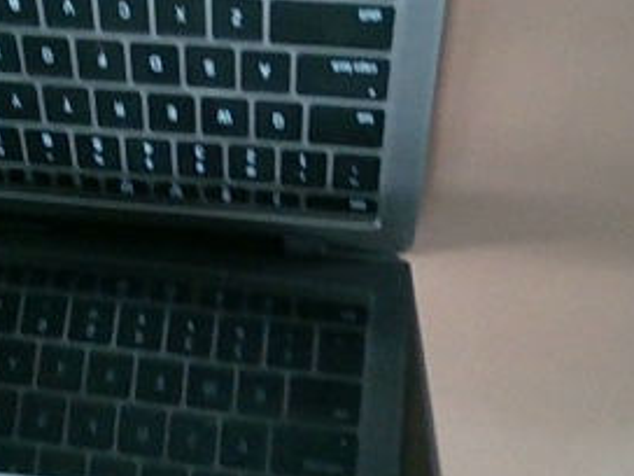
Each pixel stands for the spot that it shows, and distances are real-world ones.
The distance of the point at column 161, row 379 from the point at column 78, row 344 is about 0.032m.
A straight line from the point at column 558, row 54 to the point at column 416, row 185 would be 0.067m long.
Looking through the camera, the point at column 161, row 379 is about 0.278m away.
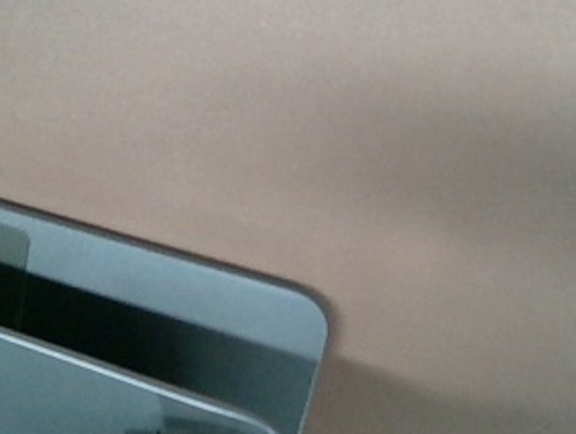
The distance of the point at column 214, row 86 from the point at column 78, row 298 is about 0.070m.
A straight line from the point at column 452, row 127 to the point at column 265, row 375 would be 0.080m long.
Looking through the camera, the point at column 214, row 86 is about 0.197m away.
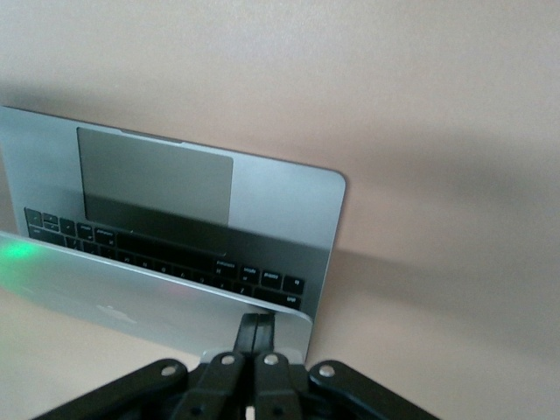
The distance of the point at column 110, row 254 from the point at column 348, row 382 is about 0.277m.
A straight line from the point at column 237, row 300 to the point at column 300, row 225 would be 0.104m long.
Looking through the camera, the point at column 110, row 254 is about 0.313m away.
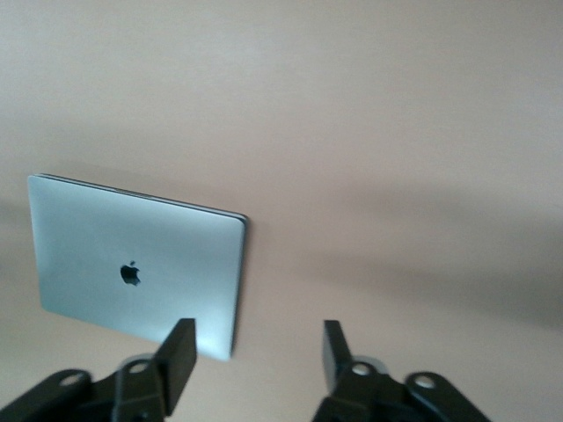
The distance of the point at column 496, row 178 from the point at column 414, row 222 is about 0.092m.
A straight line from the point at column 333, row 280 to the point at column 185, row 190 would be 0.213m long.
Looking through the camera, the point at column 503, row 74 is about 0.326m away.
